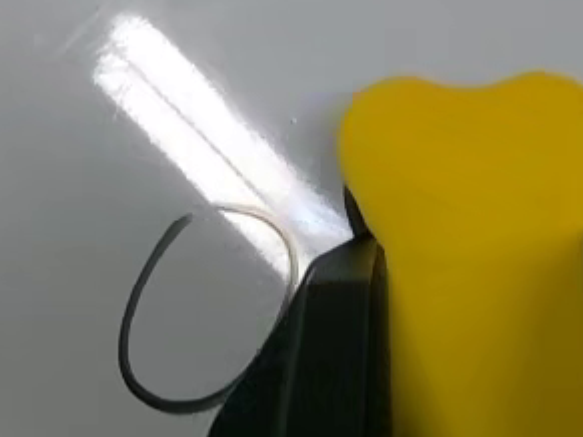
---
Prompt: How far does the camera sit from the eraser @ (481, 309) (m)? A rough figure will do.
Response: 0.09

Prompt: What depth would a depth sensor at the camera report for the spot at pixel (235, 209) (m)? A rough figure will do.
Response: 0.12

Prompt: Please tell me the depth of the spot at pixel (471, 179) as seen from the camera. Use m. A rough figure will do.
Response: 0.10

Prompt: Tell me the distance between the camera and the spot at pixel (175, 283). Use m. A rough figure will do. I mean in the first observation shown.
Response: 0.12

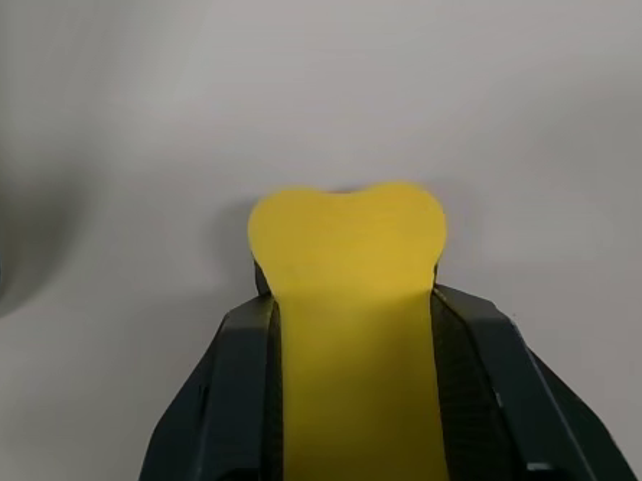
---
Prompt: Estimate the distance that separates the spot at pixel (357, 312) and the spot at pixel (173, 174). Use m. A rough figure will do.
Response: 0.06

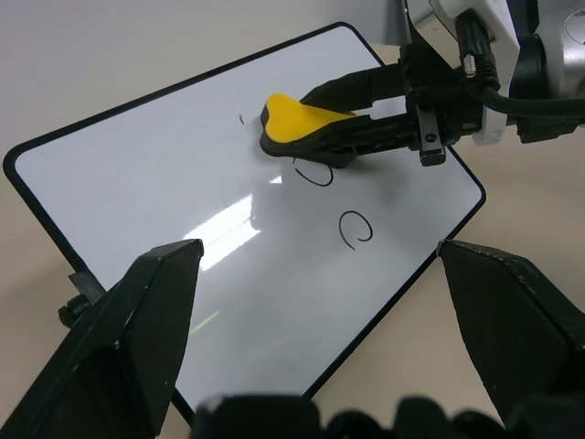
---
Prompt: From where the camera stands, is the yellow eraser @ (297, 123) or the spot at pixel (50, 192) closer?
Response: spot at pixel (50, 192)

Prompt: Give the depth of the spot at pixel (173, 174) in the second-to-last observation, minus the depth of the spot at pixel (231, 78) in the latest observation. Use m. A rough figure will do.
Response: -0.12

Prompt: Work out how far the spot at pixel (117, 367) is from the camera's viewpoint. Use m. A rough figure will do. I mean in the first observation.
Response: 0.12

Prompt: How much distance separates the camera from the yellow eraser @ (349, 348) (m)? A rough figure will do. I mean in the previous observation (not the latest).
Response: 0.09

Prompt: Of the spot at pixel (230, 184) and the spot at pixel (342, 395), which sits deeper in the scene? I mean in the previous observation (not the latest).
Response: spot at pixel (230, 184)

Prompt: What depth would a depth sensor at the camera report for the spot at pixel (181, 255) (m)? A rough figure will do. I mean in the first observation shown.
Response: 0.12

